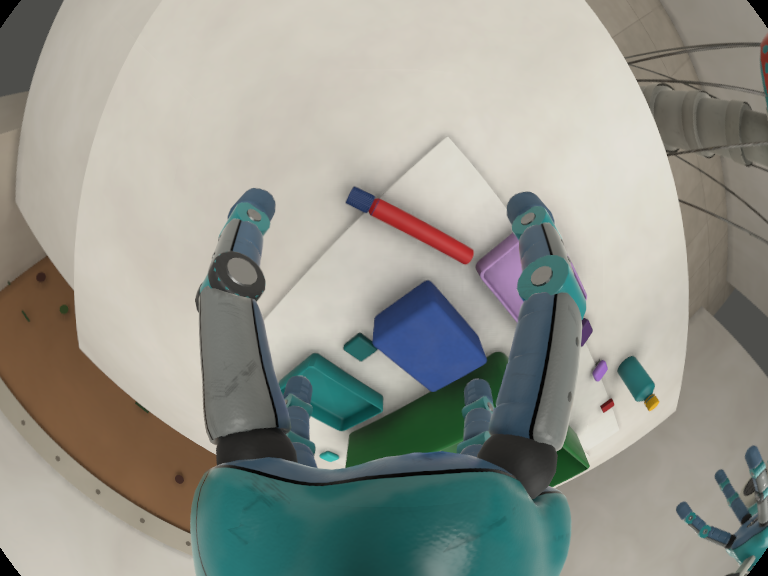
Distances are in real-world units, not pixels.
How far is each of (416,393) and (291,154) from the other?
1.150ft

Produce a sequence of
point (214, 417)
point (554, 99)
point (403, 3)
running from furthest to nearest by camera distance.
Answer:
point (554, 99) → point (403, 3) → point (214, 417)

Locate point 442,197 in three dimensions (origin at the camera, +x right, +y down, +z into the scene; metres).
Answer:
(0.055, -0.085, 0.249)

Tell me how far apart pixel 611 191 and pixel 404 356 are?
12.10 inches

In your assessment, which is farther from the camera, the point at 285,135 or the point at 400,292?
the point at 400,292

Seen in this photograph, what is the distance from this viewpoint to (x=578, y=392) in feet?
1.331

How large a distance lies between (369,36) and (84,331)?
31.90 inches

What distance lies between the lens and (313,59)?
0.187 m

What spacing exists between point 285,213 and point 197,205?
0.112 m

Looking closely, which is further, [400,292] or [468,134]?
[400,292]

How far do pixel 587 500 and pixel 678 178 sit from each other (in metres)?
2.087

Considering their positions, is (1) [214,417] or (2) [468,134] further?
(2) [468,134]

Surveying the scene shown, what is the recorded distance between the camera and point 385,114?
8.49 inches

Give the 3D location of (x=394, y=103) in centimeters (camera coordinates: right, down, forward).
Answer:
(0.9, -16.3, 21.0)

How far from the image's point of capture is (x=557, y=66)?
0.572ft

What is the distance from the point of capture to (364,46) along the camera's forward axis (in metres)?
0.181

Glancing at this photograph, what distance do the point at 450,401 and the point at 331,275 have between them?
22.2cm

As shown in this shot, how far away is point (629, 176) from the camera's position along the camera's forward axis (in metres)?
0.221

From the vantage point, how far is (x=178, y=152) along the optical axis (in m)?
0.224

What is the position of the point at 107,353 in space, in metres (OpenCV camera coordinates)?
(-0.654, 0.155, 0.415)

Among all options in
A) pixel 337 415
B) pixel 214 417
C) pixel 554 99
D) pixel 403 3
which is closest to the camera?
pixel 214 417

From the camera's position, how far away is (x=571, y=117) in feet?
0.657

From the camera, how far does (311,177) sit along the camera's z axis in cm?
24.6
